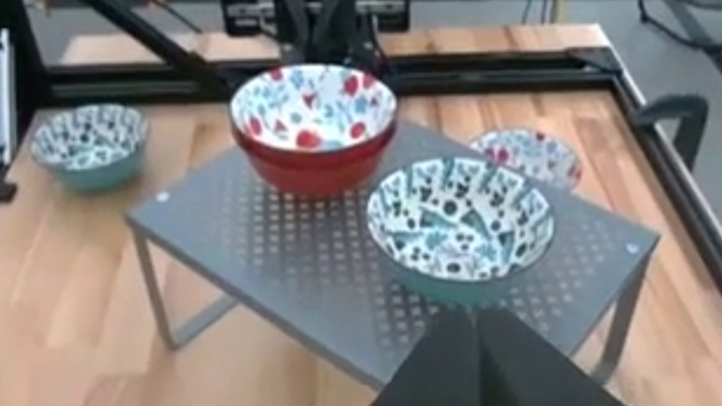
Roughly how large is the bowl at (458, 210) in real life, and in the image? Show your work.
True span ≈ 10.1 cm
Edge pixels: (403, 169), (509, 275)
Span in the image = √((509 - 403)² + (275 - 169)²) = 150 px
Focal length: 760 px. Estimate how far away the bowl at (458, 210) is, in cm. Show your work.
Depth = focal length · true span / span in the image = 760 · 10.1 / 150 = 51.2 cm
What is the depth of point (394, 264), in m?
0.455
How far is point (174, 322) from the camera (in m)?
0.676
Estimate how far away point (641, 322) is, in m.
0.704
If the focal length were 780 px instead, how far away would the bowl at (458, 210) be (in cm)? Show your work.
Depth = focal length · true span / span in the image = 780 · 10.1 / 150 = 52.5 cm
